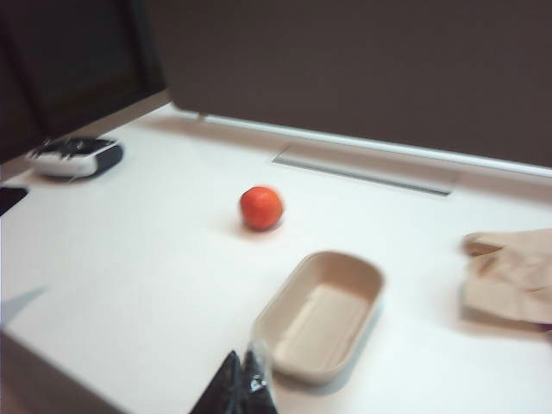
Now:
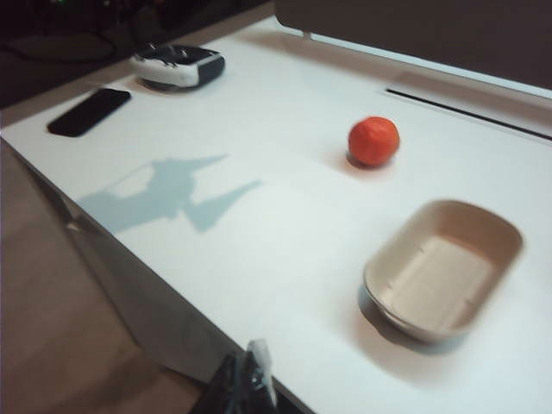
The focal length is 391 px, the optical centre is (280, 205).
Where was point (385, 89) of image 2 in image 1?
[272, 159]
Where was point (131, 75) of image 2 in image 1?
[28, 170]
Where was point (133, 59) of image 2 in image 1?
[28, 156]
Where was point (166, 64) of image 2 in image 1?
[62, 156]
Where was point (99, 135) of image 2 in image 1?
out of view
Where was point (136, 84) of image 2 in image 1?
[34, 179]
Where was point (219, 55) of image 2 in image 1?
[115, 144]
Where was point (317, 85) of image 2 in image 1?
[213, 162]
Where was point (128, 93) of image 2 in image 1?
[23, 189]
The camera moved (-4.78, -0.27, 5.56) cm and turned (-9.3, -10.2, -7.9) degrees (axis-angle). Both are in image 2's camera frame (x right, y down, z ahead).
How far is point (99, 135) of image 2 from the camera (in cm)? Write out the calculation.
Match in image 1: out of view, so can't triangulate
Depth ≈ 72.0 cm
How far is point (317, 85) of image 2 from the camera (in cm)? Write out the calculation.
Match in image 1: (213, 162)
Lens distortion: small
With the camera's turn undone = (213, 162) rotated by (9.3, 10.2, 7.9) degrees = (293, 93)
Shift in x = 293 − 317 = -24 px
Pixels from centre = 293 − 280 = 13 px
Depth = (focal length × move right − pixels from centre × move ahead) / shift = (391 × (-4.78) − 13 × 5.56) / (-24) = (-1868.98 − 72.28) / (-24) = -1941.26 / (-24) = 80.9 cm
